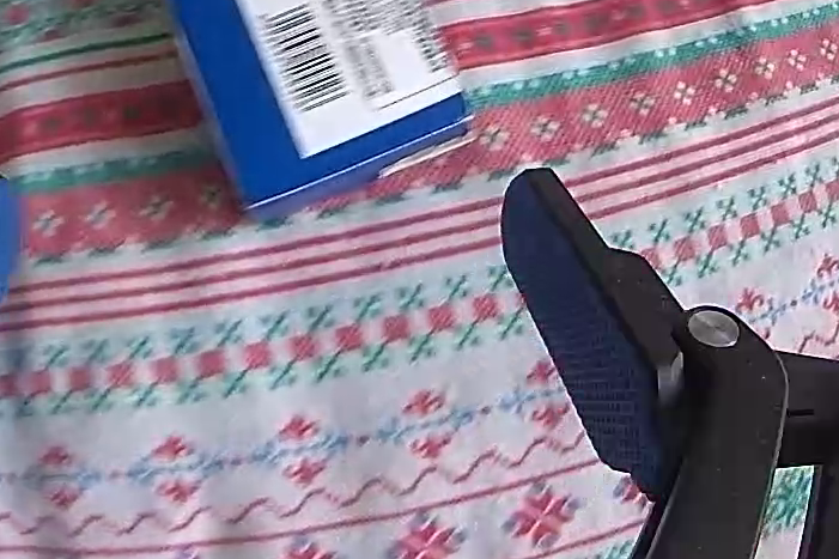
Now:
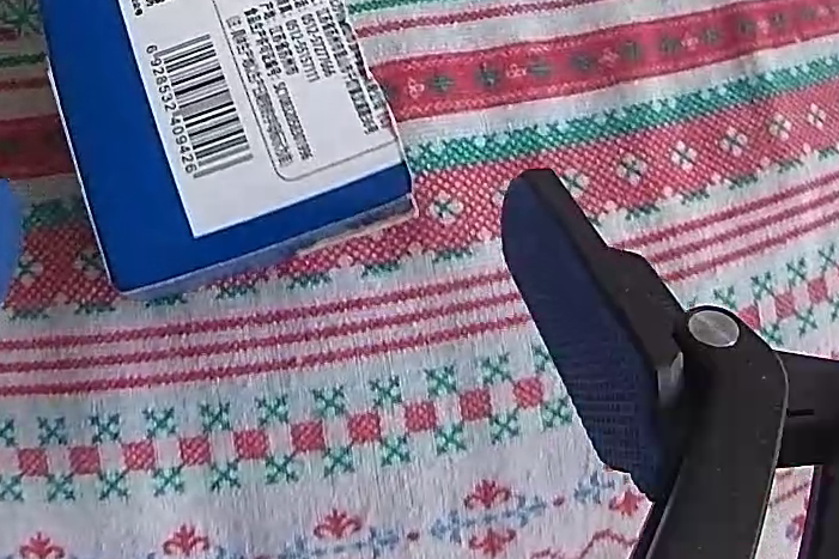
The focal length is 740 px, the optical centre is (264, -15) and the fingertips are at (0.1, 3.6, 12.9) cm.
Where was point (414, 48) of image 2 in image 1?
[462, 14]
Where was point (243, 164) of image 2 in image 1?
[340, 99]
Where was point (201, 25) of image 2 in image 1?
out of view
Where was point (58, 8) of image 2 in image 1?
out of view
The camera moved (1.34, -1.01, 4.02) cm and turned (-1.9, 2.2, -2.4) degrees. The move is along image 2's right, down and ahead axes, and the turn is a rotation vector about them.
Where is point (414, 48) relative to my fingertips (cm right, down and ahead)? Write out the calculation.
Match in image 1: (462, 14)
Lens distortion: small
With the camera's turn undone = (462, 14) rotated by (1.9, -2.2, 2.4) degrees = (431, -3)
Disparity in y = -3 − 48 = -51 px
Pixels from centre = -3 − (-15) = 12 px
Depth = (focal length × move down − pixels from centre × move ahead) / disparity = (740 × (-1.01) − 12 × 4.02) / (-51) = (-747.4 − 48.24) / (-51) = -795.64 / (-51) = 15.6 cm
Right of the camera = (x − centre x) × depth / focal length = (414 − 264) × 15.6 / 740 = 3.2 cm
Down from the camera = (y − centre y) × depth / focal length = (48 − (-15)) × 15.6 / 740 = 1.3 cm
From the fingertips = (right, down, depth) − fingertips = (3.2, 1.3, 15.6) − (0.1, 3.6, 12.9) = (3.1, -2.3, 2.7) cm
If I closed now, would that point be between the fingertips? no
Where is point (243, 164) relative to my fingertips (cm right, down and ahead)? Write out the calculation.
Match in image 1: (340, 99)
Lens distortion: small
With the camera's turn undone = (340, 99) rotated by (1.9, -2.2, 2.4) degrees = (307, 76)
Disparity in y = 76 − 164 = -88 px
Pixels from centre = 76 − (-15) = 91 px
Depth = (focal length × move down − pixels from centre × move ahead) / disparity = (740 × (-1.01) − 91 × 4.02) / (-88) = (-747.4 − 365.82) / (-88) = -1113.22 / (-88) = 12.7 cm
Right of the camera = (x − centre x) × depth / focal length = (243 − 264) × 12.7 / 740 = -0.4 cm
Down from the camera = (y − centre y) × depth / focal length = (164 − (-15)) × 12.7 / 740 = 3.1 cm
From the fingertips = (right, down, depth) − fingertips = (-0.4, 3.1, 12.7) − (0.1, 3.6, 12.9) = (-0.5, -0.5, -0.2) cm
If I closed now, would that point be between the fingertips? yes
